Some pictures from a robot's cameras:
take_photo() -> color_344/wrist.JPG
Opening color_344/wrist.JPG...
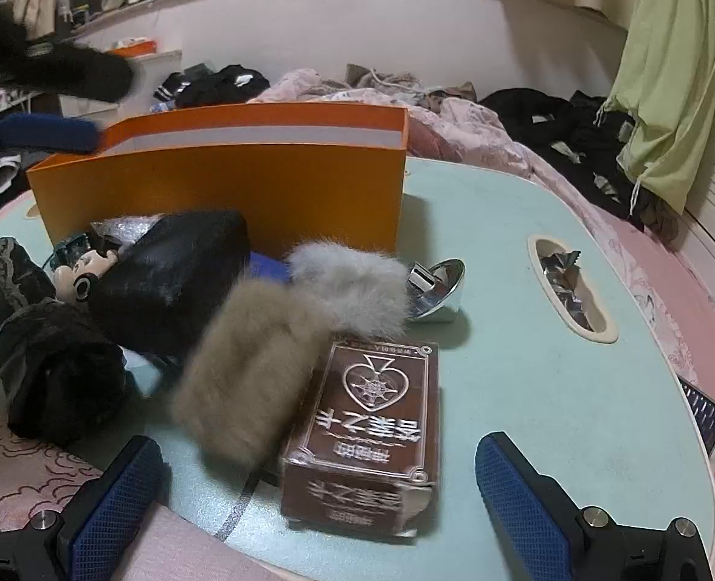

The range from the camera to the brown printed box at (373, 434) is 94 millimeters.
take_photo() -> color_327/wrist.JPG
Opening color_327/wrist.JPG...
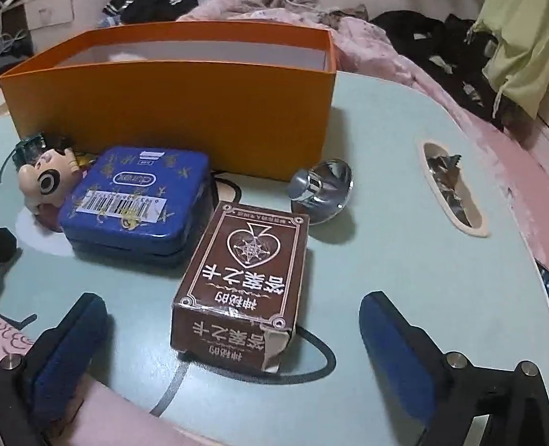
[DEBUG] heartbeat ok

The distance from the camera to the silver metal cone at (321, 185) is 141 millimeters.
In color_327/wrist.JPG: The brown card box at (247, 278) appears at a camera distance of 103 millimeters.
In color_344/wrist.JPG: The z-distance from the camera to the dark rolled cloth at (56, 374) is 82 millimeters.
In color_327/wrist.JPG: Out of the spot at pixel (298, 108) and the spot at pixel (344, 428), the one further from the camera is the spot at pixel (298, 108).
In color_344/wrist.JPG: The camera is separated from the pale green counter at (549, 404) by 130 millimeters.
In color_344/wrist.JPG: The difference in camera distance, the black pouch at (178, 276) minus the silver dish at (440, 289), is -49 millimeters.
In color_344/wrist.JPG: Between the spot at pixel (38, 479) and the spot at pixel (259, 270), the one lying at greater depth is the spot at pixel (259, 270).
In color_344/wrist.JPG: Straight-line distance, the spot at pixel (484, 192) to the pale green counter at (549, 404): 216 millimeters.
